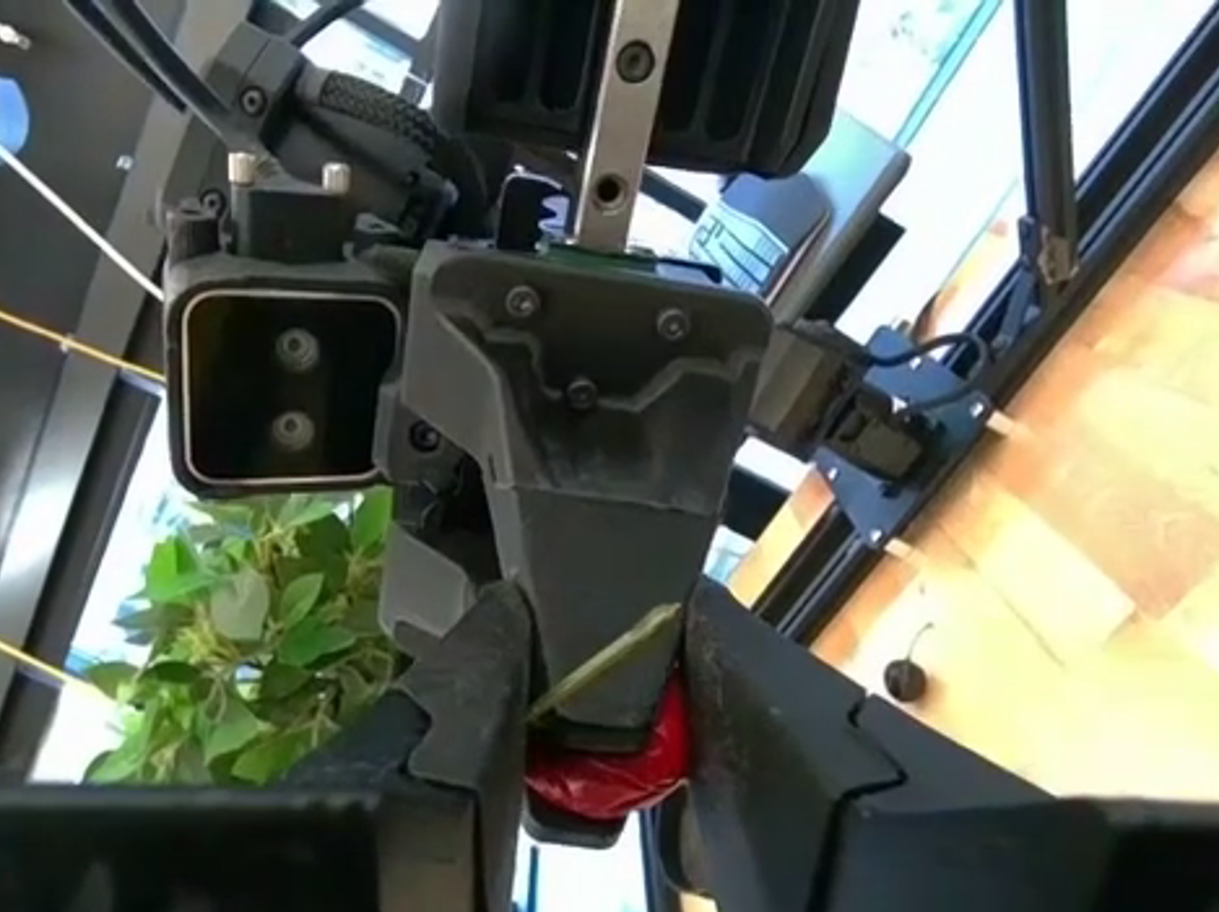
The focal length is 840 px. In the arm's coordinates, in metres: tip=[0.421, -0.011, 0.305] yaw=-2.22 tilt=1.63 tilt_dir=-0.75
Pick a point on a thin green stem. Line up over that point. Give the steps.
Thin green stem: pixel (614, 661)
Going straight down, the gripper lands at: (605, 623)
Error right in the image: about 0.000 m
Error up in the image: about -0.011 m
Image right, in the arm's axes = (cos(yaw), sin(yaw)) = (cos(-2.22), sin(-2.22)) = (-0.605, -0.797)
Image up, in the arm's axes = (-sin(yaw), cos(yaw)) = (0.797, -0.605)
Move = error right * image right + error up * image up = 0.000 * (-0.605, -0.797) + (-0.011) * (0.797, -0.605) = (-0.009, 0.007) m
Target = tip + move = (0.421, -0.011) + (-0.009, 0.007) = (0.412, -0.004) m
Length of the move = sqrt((-0.009)^2 + 0.007^2) = 0.011 m
Lined up before the move (within 0.02 m)? 0.011 < 0.02, so yes
